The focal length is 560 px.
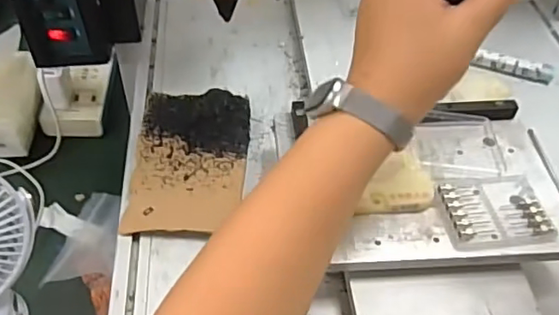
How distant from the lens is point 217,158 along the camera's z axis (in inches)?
18.59

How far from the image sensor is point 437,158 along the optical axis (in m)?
0.436

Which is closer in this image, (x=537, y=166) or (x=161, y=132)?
(x=537, y=166)

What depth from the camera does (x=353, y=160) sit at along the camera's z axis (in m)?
0.311

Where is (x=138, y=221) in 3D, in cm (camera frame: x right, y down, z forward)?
(-11.1, 5.0, 42.9)

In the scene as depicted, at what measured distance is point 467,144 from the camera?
449 mm

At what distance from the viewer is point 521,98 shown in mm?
556

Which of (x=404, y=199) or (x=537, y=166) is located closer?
(x=404, y=199)

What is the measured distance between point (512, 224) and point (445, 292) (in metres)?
0.067

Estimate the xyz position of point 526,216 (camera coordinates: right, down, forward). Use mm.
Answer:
(170, 42, 396)

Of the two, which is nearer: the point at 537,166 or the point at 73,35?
the point at 537,166

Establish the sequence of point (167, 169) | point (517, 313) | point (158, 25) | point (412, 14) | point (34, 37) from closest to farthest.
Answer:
point (412, 14) → point (517, 313) → point (167, 169) → point (34, 37) → point (158, 25)

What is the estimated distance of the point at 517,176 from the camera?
424 millimetres

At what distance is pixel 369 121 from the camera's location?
0.317 metres

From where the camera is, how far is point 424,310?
1.204 feet

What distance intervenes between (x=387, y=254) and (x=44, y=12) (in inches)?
15.93

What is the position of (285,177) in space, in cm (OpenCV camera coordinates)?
(0.3, 1.1, 30.3)

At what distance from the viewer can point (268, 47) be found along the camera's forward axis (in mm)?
605

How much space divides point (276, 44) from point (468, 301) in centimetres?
34.6

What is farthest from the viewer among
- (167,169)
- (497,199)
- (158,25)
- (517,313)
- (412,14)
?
(158,25)

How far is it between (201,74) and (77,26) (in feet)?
0.435

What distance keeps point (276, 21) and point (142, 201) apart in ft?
0.976
